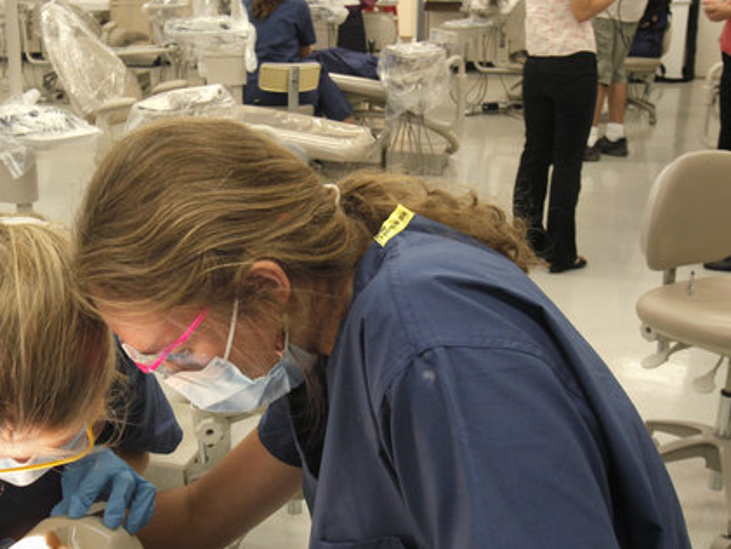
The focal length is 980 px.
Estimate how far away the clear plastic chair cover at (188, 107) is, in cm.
292.9
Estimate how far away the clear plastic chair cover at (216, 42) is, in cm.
358.2
